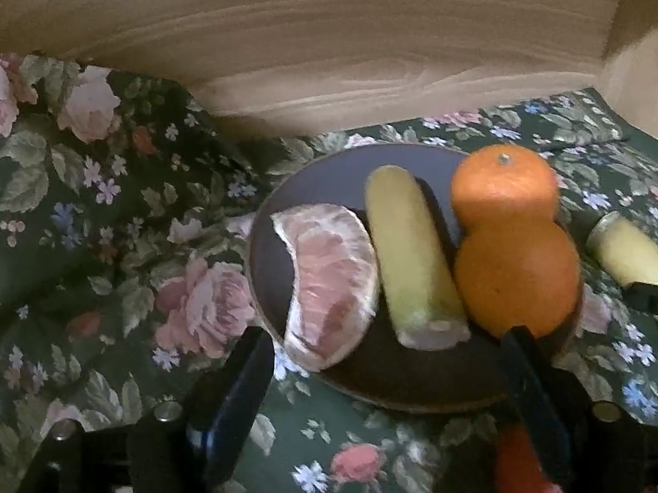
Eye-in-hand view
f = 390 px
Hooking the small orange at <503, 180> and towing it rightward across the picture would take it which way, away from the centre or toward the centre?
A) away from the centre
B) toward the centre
A
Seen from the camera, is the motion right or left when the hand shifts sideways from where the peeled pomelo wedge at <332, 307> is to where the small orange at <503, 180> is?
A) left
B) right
B
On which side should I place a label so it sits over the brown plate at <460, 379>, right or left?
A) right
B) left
A
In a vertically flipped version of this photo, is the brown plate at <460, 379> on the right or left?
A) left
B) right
B
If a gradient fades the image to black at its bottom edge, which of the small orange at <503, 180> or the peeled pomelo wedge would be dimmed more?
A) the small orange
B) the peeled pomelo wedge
B
